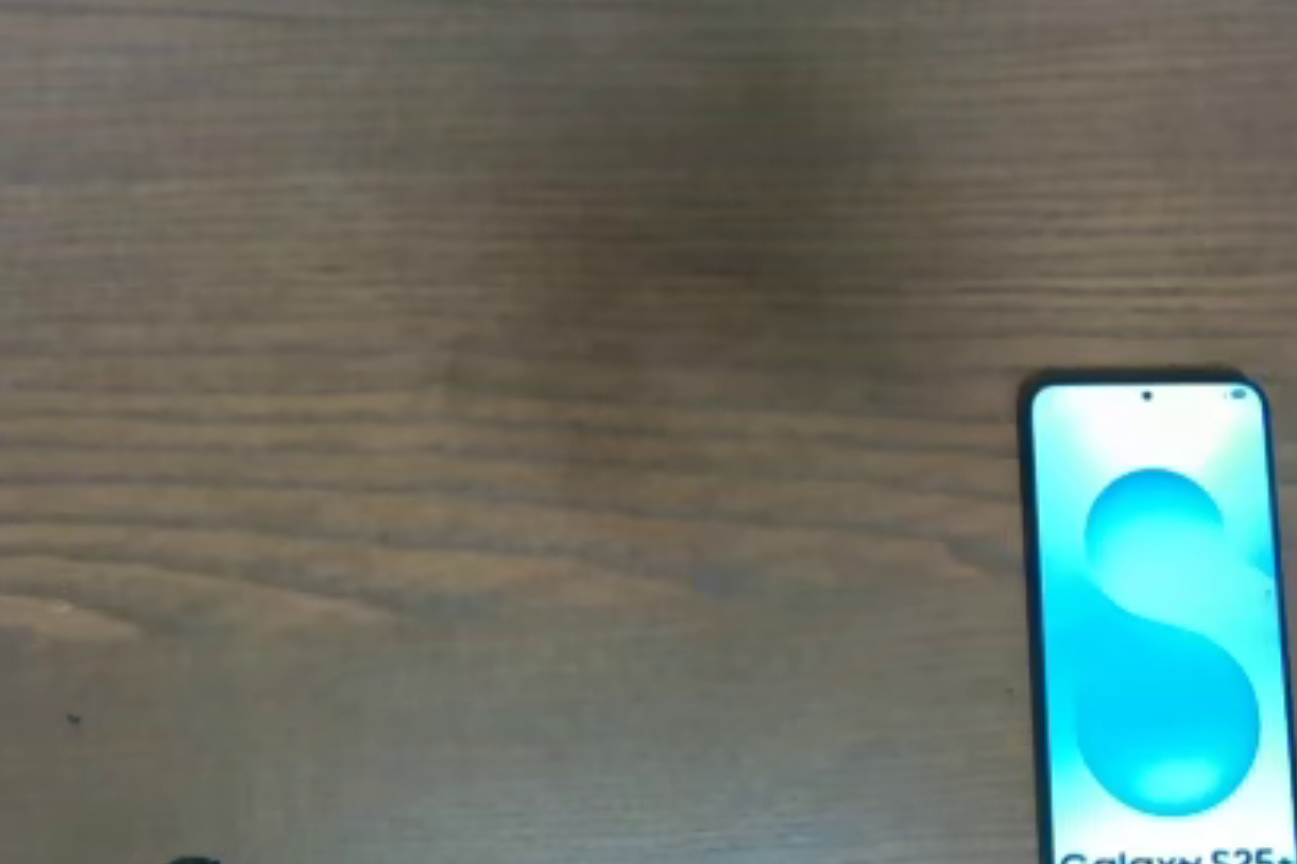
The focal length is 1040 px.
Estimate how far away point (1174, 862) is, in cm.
29.7
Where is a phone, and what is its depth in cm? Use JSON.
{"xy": [1158, 632], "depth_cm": 30.4}
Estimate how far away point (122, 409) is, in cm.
30.9
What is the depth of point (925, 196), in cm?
32.6
